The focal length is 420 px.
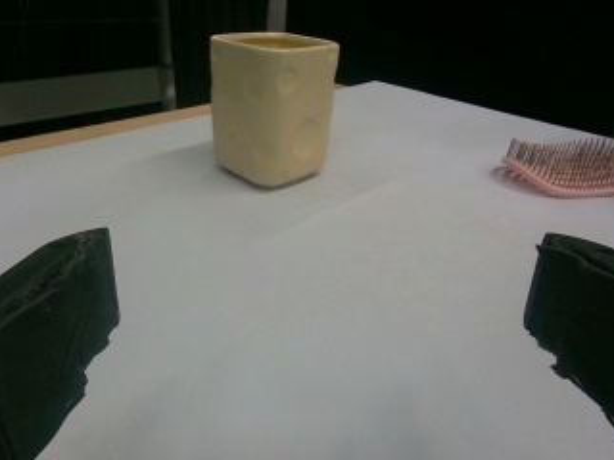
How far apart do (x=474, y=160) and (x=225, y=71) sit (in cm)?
27.6

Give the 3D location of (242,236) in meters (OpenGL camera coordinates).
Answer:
(-0.044, -0.005, -0.284)

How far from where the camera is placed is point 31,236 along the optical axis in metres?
0.26

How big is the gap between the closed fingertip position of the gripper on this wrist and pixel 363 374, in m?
0.10

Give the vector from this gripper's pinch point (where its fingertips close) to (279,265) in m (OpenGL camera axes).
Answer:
(-0.020, -0.015, -0.147)

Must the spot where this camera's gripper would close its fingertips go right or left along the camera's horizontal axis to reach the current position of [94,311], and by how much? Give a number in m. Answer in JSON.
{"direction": "left", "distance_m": 0.043}

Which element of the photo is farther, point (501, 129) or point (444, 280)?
point (501, 129)

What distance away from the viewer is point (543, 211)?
14.04 inches

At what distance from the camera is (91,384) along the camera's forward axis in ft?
0.57

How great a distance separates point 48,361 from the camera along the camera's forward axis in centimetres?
6.4

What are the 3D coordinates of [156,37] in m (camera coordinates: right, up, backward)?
(-0.659, 0.843, -1.777)

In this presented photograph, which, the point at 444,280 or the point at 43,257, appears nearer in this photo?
the point at 43,257

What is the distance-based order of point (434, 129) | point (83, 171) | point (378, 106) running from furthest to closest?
point (378, 106) > point (434, 129) > point (83, 171)

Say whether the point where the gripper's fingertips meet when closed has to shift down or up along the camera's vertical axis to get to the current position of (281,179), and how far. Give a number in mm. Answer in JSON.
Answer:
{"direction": "up", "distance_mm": 49}

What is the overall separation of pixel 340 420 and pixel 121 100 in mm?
1836

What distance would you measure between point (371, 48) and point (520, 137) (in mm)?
902

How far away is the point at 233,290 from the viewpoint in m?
0.24

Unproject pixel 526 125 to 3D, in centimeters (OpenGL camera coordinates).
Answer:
(29.2, 13.9, -57.0)

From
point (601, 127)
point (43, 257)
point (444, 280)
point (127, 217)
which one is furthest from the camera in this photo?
point (601, 127)

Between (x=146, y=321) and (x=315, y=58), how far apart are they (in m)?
0.22

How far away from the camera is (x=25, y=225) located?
10.65 inches

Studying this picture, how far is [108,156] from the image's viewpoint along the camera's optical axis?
14.99 inches

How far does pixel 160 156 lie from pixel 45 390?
14.00 inches

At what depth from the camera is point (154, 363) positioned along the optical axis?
0.19m

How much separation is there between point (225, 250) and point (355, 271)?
8.5cm

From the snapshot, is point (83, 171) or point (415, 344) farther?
point (83, 171)

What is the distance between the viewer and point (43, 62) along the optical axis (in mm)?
1541
